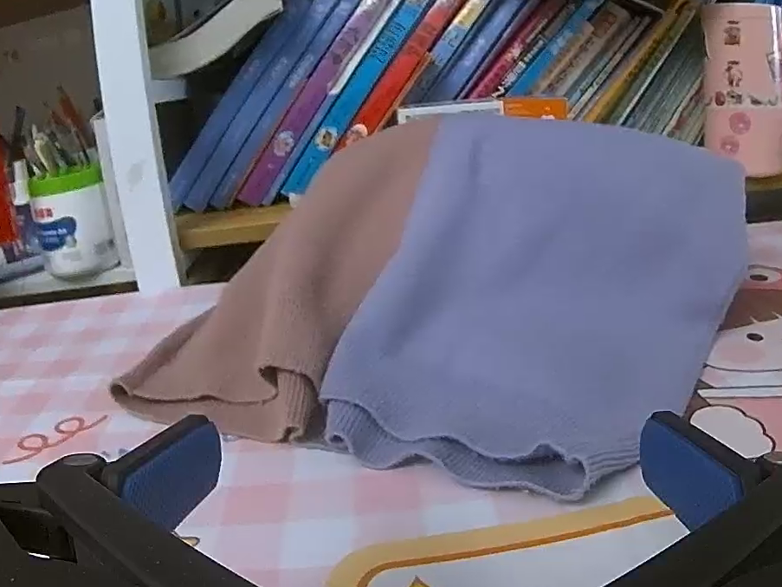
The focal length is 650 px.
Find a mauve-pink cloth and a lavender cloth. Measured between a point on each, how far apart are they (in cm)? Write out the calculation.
Mauve-pink cloth: at (250, 361), depth ≈ 30.8 cm
Lavender cloth: at (563, 276), depth ≈ 32.1 cm
Offset across the image ≈ 16.0 cm
Depth offset = 32.1 - 30.8 = 1.3 cm
Straight-line distance = sqrt(offset across the image^2 + depth offset^2) = sqrt(16.0^2 + 1.3^2) = 16.1 cm
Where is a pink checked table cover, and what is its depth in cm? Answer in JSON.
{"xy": [9, 393], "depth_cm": 33.1}
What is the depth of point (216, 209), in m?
0.59
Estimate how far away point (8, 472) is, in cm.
24.8
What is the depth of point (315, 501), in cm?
23.2
